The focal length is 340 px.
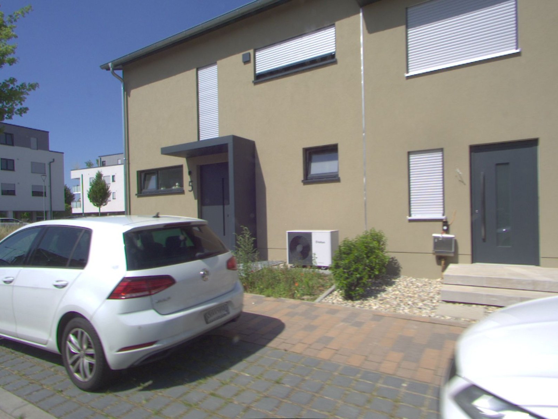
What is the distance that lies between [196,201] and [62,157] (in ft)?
153

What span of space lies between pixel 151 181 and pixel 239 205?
5293 millimetres

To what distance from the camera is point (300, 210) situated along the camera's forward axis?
8.39 meters

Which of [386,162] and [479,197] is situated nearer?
[479,197]

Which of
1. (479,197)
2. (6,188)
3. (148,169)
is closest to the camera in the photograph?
(479,197)

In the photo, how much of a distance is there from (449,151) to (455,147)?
4.6 inches

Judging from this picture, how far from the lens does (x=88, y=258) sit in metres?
2.97

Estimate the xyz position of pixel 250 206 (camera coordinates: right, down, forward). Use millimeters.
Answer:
(-740, -82, 8921)

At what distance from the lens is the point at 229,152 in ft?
31.3

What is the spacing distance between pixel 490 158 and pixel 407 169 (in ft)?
4.88

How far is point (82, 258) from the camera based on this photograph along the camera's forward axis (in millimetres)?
2994

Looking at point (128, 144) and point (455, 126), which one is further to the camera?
point (128, 144)

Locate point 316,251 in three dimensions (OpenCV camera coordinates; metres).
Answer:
(0.81, 0.88, 7.35)

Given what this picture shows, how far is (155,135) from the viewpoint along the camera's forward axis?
11.3 meters

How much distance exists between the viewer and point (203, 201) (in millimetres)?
10285

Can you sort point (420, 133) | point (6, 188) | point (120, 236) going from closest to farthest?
1. point (120, 236)
2. point (420, 133)
3. point (6, 188)

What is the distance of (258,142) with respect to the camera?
909 centimetres

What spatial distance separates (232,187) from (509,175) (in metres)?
5.79

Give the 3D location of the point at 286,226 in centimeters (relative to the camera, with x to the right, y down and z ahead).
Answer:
(18, 42, 862)

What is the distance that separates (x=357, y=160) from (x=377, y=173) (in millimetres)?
535

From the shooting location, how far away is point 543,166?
587 cm

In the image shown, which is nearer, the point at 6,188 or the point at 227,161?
the point at 227,161

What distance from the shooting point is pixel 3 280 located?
3.54m
